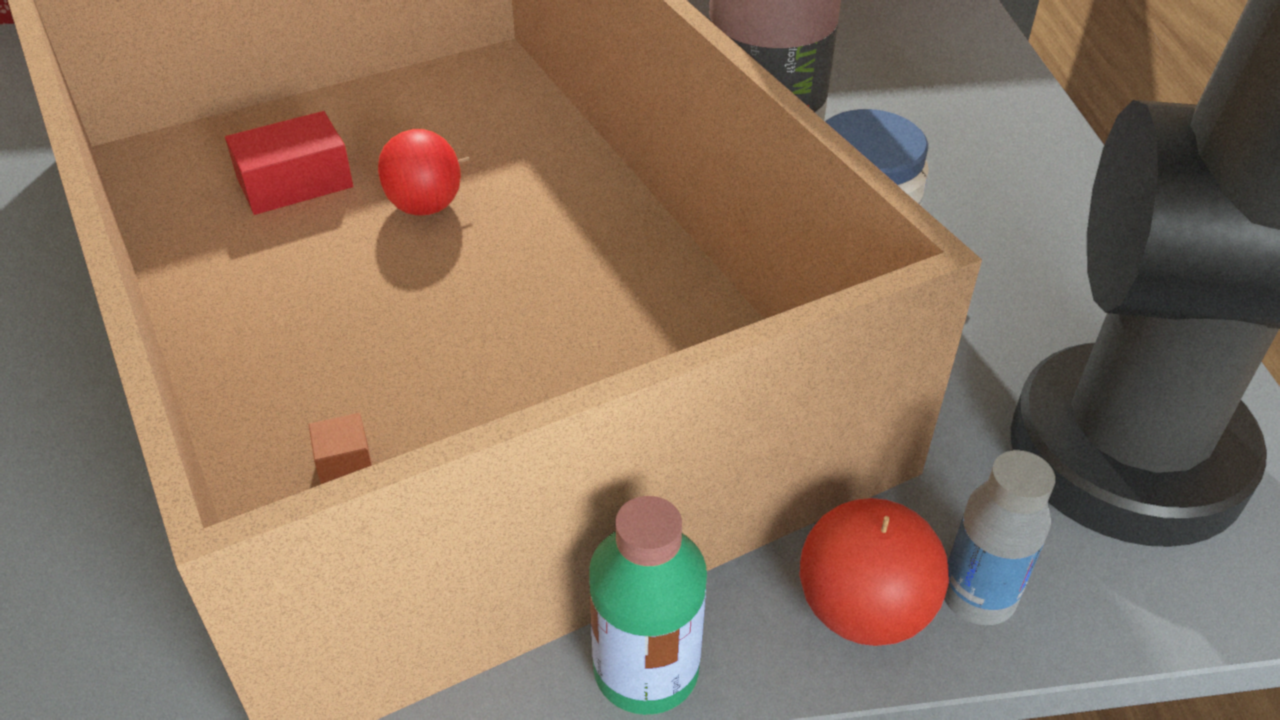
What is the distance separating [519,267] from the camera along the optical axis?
2.737 feet

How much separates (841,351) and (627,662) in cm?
18.5

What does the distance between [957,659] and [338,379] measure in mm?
418

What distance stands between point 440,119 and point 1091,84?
642mm

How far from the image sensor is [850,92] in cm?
100.7

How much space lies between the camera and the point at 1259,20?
48.3 cm

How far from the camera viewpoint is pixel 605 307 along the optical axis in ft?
2.640

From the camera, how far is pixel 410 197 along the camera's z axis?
33.02 inches

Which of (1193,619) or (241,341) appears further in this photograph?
(241,341)

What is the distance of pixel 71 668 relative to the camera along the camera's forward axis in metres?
0.608

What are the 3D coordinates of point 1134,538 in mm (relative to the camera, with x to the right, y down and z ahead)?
(283, 102, 661)

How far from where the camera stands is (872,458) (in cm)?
66.2

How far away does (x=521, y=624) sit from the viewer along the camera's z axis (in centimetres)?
59.6

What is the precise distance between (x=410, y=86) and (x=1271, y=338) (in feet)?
2.303

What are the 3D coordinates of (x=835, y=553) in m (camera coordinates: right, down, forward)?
(0.099, 0.098, 0.586)

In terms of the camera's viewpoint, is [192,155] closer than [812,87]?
No

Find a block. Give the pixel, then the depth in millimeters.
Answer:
(339, 447), 672 millimeters
